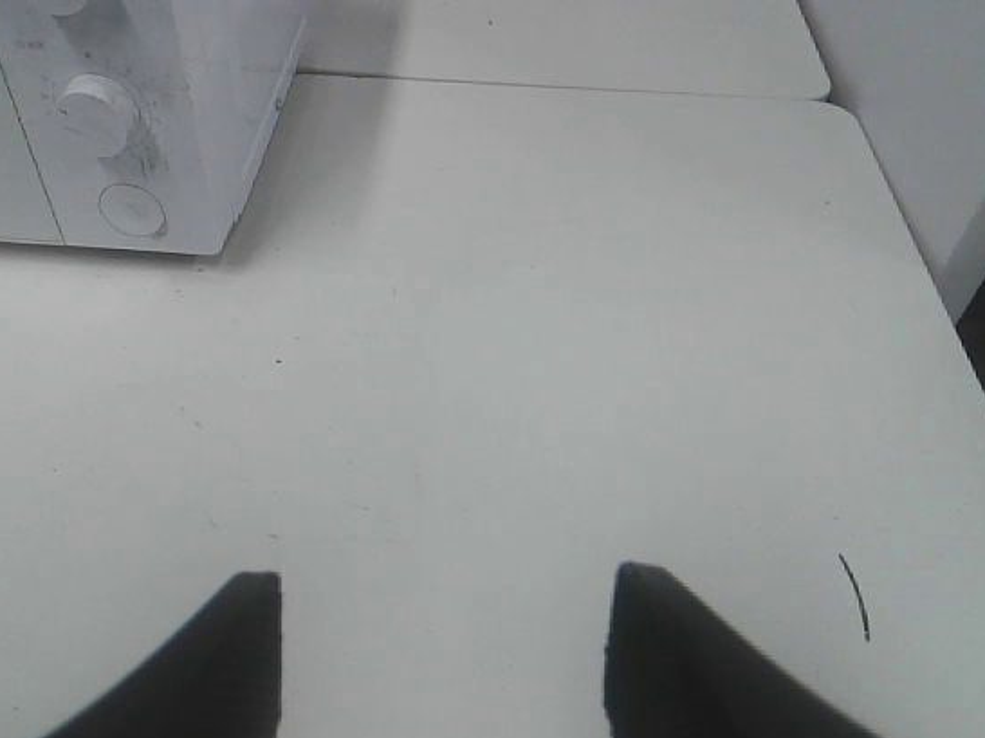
Question: Left or right: where is the round white button @ (132, 212) relative to the jaws?
Answer: Pretty sure it's left.

Question: What is the Euclidean distance from the gripper fingertips to the microwave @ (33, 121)? Use centimetres.
Answer: Looks like 44.0 cm.

Question: To grab the larger white power knob @ (96, 107), do I steer left or right?
Answer: Left.

Question: how far do the fingers have to go forward to get to the larger white power knob @ (96, 107)
Use centimetres.
Answer: 36.2 cm or so.

Question: how much further forward from the jaw tips to the round white button @ (132, 212)
Use centimetres.
Answer: About 41.1 cm.

